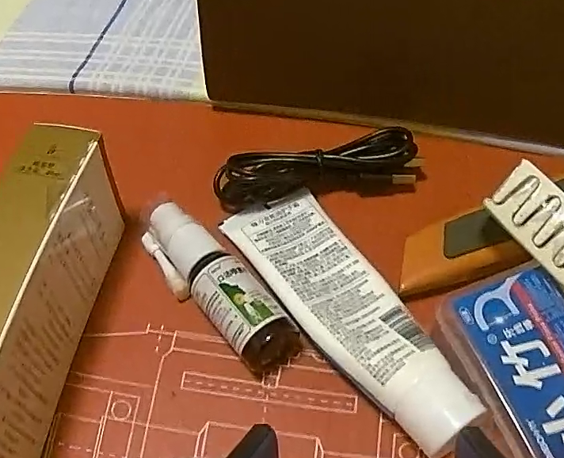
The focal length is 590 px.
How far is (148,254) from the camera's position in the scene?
26.1 cm

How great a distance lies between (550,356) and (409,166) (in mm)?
115

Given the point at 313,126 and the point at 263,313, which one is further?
the point at 313,126

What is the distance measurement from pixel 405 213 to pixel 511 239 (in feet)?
0.172

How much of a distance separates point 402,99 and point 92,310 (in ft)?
0.583

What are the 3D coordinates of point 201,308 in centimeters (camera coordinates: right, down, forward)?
(-3.4, 3.3, 24.5)

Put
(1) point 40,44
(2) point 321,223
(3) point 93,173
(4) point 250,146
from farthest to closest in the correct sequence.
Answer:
(1) point 40,44, (4) point 250,146, (2) point 321,223, (3) point 93,173

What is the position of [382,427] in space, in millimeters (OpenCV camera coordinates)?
(38, 76, 216)

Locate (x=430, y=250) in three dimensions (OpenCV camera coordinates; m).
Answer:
(0.063, 0.009, 0.246)

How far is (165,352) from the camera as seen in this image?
234 mm

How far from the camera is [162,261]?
9.90 inches

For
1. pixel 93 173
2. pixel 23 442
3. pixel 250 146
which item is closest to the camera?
pixel 23 442

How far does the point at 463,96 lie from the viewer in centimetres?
27.8

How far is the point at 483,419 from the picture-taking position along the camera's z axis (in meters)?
0.193

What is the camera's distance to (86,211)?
0.737 feet

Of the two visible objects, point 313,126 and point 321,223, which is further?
point 313,126

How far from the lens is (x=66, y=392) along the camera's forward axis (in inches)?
8.82

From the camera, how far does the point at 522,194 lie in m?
0.219

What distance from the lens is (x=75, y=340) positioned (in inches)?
9.11

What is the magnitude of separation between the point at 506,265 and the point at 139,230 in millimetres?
168

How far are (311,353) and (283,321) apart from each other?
25 mm

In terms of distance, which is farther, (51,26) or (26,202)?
(51,26)

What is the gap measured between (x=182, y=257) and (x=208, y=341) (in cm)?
3.6
